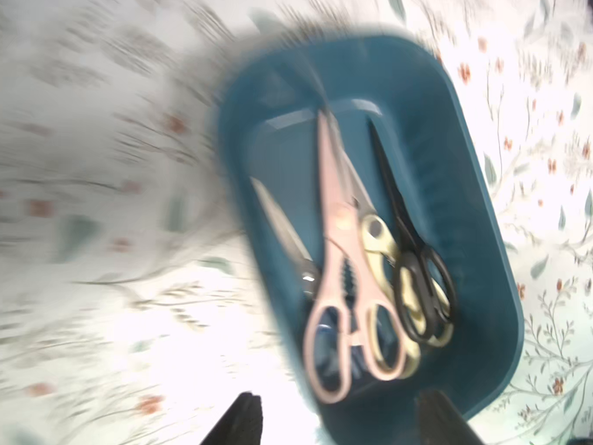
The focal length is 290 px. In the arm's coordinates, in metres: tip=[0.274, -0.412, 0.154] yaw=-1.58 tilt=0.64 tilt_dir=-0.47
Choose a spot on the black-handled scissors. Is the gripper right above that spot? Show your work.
Black-handled scissors: at (419, 253)
Spot straight below the gripper: (281, 327)
Error right in the image ≈ 0.105 m
Error up in the image ≈ 0.052 m
Image right, in the arm's axes = (cos(yaw), sin(yaw)) = (cos(-1.58), sin(-1.58)) = (-0.009, -1.000)
Image up, in the arm's axes = (-sin(yaw), cos(yaw)) = (1.000, -0.009)
Move = error right · image right + error up · image up = 0.105 · (-0.009, -1.000) + 0.052 · (1.000, -0.009) = (0.051, -0.105) m
New position = tip + move = (0.274, -0.412) + (0.051, -0.105) = (0.325, -0.517) m
Distance to move = √(0.051² + (-0.105)²) = 0.117 m
Lined up (within 0.02 m)? 0.117 ≥ 0.02, so no
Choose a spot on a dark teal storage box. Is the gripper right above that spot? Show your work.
Dark teal storage box: at (384, 81)
Spot straight below the gripper: (281, 327)
Error right in the image ≈ 0.074 m
Error up in the image ≈ 0.180 m
Image right, in the arm's axes = (cos(yaw), sin(yaw)) = (cos(-1.58), sin(-1.58)) = (-0.009, -1.000)
Image up, in the arm's axes = (-sin(yaw), cos(yaw)) = (1.000, -0.009)
Move = error right · image right + error up · image up = 0.074 · (-0.009, -1.000) + 0.180 · (1.000, -0.009) = (0.179, -0.076) m
New position = tip + move = (0.274, -0.412) + (0.179, -0.076) = (0.453, -0.488) m
Distance to move = √(0.179² + (-0.076)²) = 0.194 m
Lined up (within 0.02 m)? 0.194 ≥ 0.02, so no
